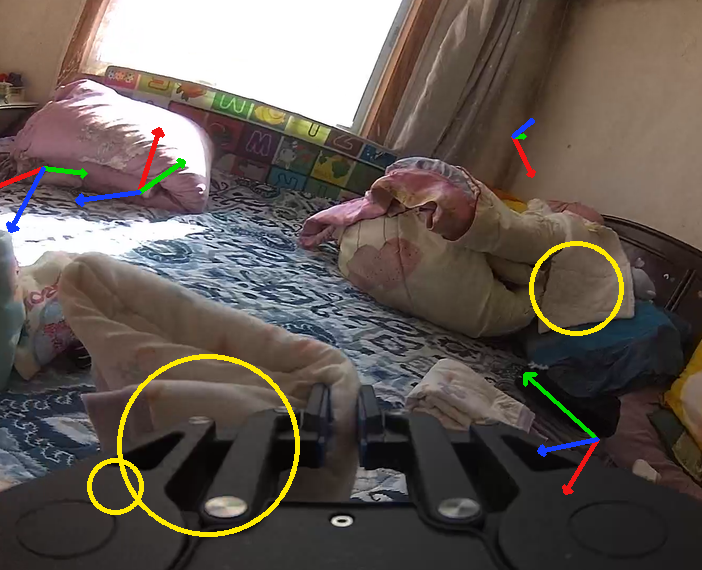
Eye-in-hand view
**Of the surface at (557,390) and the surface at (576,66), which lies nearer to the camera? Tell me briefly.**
Looks like the surface at (557,390).

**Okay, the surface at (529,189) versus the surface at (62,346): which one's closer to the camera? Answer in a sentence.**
It looks like the surface at (62,346) is nearer.

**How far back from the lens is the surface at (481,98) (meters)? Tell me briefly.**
Estimated at 1.65 metres.

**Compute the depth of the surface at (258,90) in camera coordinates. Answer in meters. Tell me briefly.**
Somewhere near 1.56 metres.

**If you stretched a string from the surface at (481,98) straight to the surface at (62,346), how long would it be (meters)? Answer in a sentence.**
I'd say 1.86 metres.

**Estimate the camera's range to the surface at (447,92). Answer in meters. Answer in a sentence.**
Its depth is about 1.61 metres.

